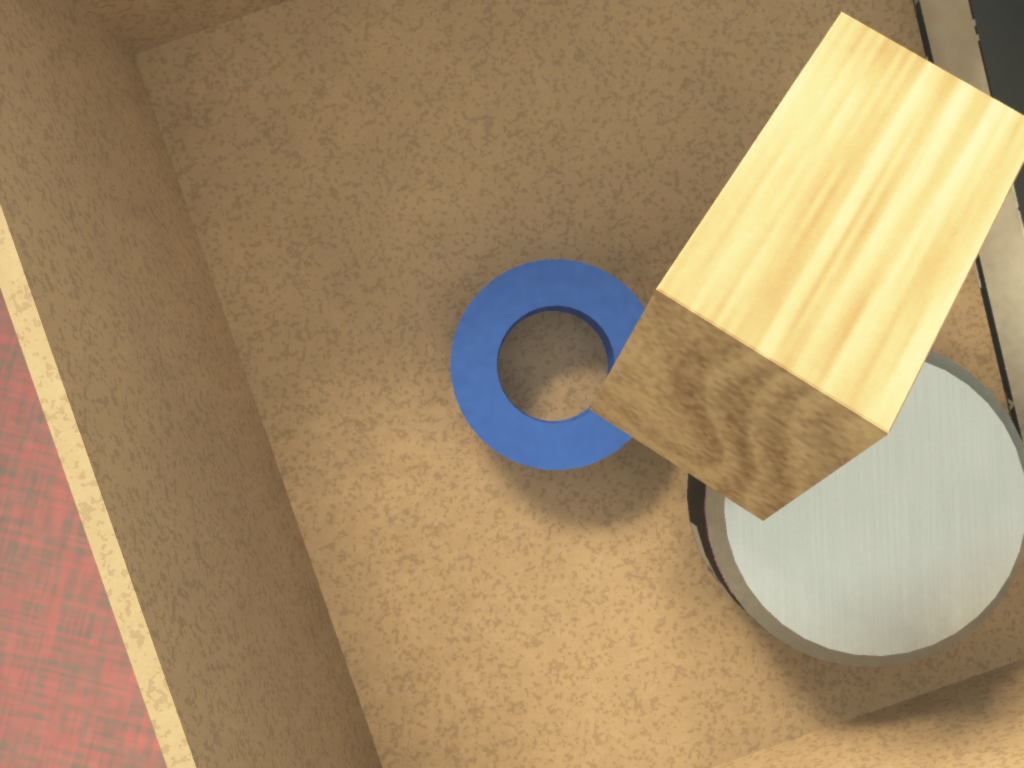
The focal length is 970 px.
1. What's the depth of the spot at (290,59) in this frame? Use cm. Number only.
28.2
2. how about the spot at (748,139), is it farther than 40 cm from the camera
no
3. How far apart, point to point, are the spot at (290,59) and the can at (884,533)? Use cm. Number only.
21.0
